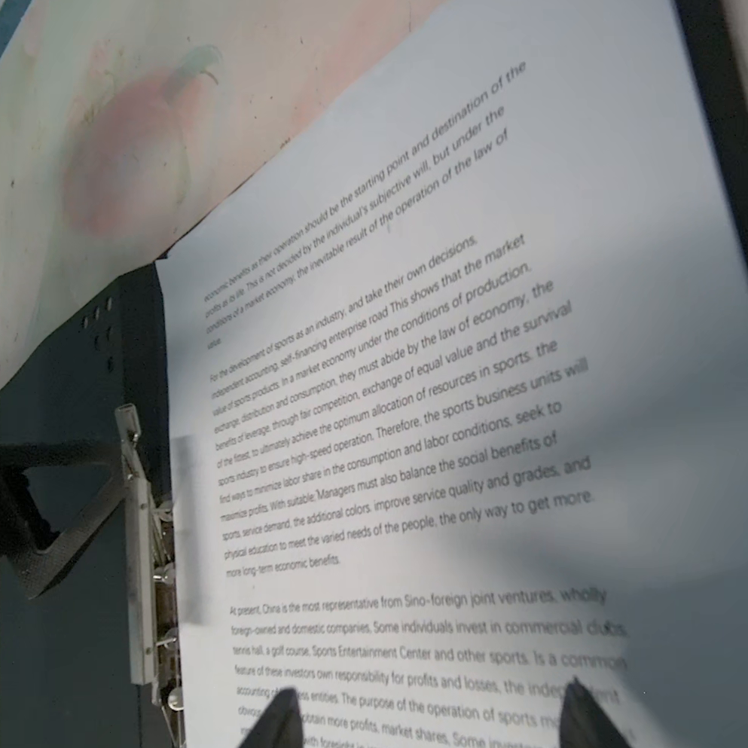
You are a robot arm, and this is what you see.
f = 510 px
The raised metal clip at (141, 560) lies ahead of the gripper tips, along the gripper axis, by 10 centimetres.
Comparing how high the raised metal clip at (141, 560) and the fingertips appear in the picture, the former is higher.
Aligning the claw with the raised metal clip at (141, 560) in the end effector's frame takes 11 centimetres left and 6 centimetres down.
